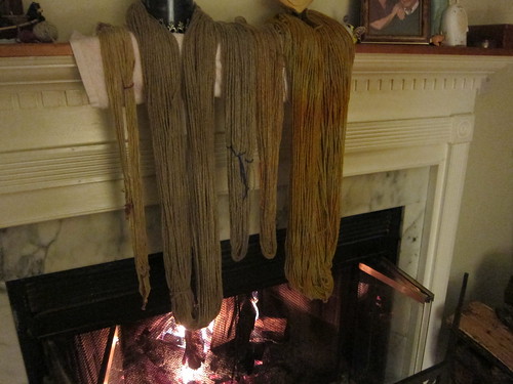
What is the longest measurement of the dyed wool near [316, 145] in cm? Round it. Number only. 66
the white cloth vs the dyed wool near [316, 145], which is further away dyed wool
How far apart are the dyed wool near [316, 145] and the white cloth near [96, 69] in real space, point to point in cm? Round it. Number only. 52
